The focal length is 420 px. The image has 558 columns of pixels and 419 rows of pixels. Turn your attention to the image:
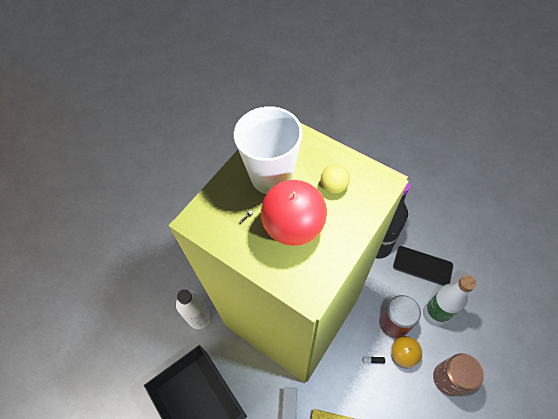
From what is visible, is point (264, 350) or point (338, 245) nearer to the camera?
point (338, 245)

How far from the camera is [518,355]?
0.98 meters

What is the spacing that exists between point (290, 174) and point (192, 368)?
646 millimetres

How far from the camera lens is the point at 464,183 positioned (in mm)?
1220

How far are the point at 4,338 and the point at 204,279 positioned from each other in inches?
26.54

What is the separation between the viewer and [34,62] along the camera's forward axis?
153.2cm

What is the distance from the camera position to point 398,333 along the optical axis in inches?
38.21

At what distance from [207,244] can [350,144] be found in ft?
2.80

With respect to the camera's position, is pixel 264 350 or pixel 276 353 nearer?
pixel 276 353

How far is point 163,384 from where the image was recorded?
3.205 ft

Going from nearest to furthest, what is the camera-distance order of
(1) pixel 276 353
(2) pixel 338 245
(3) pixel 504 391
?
(2) pixel 338 245
(1) pixel 276 353
(3) pixel 504 391

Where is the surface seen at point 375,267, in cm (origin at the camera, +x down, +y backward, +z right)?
(15.2, -110.3, 25.3)

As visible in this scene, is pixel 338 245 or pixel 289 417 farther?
pixel 289 417

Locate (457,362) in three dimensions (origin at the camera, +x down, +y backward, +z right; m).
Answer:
(0.319, -0.878, 0.372)

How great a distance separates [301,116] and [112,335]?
0.84 m

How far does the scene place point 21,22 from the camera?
5.406 ft

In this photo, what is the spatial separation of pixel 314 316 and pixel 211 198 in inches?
8.40

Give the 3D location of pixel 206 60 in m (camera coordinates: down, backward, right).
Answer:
(-0.532, -1.507, -0.261)

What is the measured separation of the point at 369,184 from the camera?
0.58 m

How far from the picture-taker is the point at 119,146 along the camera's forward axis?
1329 mm

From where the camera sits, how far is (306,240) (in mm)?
505

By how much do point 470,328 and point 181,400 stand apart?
0.70 metres

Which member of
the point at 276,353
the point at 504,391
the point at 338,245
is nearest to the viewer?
the point at 338,245
